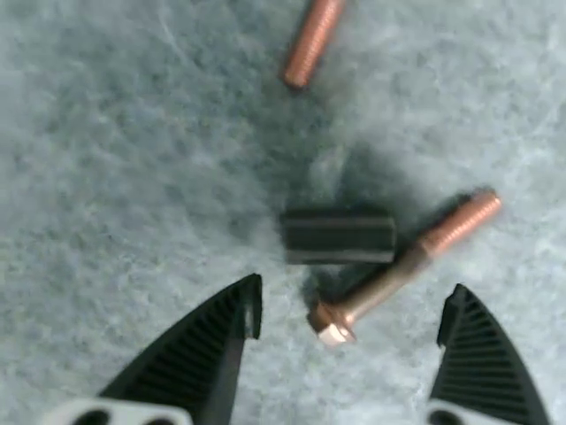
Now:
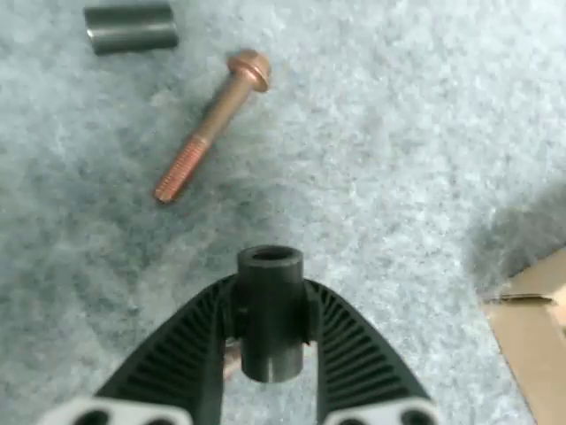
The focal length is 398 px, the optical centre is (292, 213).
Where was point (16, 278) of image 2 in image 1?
[162, 194]
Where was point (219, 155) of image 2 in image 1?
[358, 10]
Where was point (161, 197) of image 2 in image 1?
[292, 81]
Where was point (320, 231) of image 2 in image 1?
[503, 98]
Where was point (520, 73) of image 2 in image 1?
out of view
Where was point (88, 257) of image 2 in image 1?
[229, 165]
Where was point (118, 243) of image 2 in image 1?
[254, 144]
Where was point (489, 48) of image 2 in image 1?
out of view
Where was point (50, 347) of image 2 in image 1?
[211, 259]
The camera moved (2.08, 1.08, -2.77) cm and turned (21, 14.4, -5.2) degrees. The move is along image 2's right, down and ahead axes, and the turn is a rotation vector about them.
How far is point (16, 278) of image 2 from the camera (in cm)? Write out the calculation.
Match in image 1: (162, 194)
Lens distortion: small
Without the rotation = (162, 194) rotated by (-21, -14.4, 5.2) degrees = (23, 333)
Disparity in y = 333 - 278 = 55 px
Pixels from centre = 333 - 213 = 120 px
Depth = (focal length × move down - pixels from centre × move ahead) / disparity = (398 × 1.08 - 120 × (-2.77)) / 55 = (429.84 - (-332.4)) / 55 = 762.24 / 55 = 13.9 cm
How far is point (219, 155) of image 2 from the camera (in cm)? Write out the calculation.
Match in image 1: (358, 10)
Lens distortion: small
Without the rotation = (358, 10) rotated by (-21, -14.4, 5.2) degrees = (265, 174)
Disparity in x = 265 - 219 = 46 px
Pixels from centre = 265 - 292 = -27 px
Depth = (focal length × move right - pixels from centre × move ahead) / disparity = (398 × 2.08 - (-27) × (-2.77)) / 46 = (827.84 - 74.79) / 46 = 753.05 / 46 = 16.4 cm
